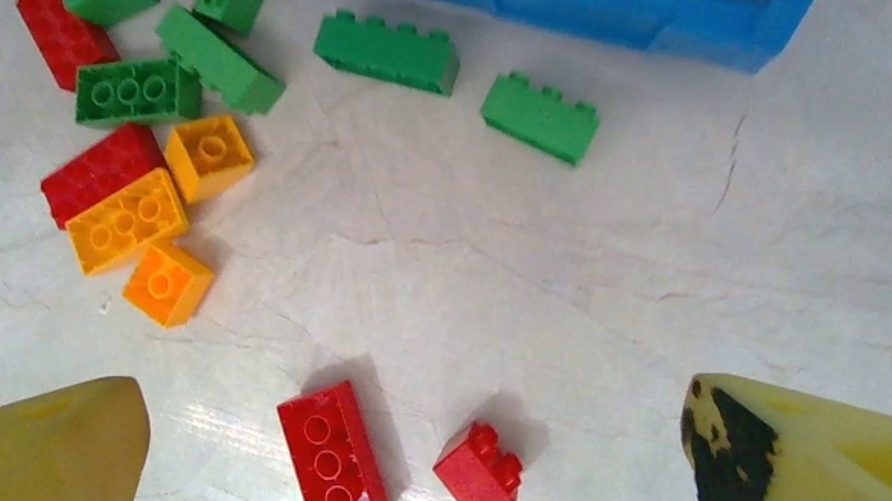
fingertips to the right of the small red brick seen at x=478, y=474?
no
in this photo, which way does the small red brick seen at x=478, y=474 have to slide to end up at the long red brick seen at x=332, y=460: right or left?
left
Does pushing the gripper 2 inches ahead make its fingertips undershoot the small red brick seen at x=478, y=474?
yes
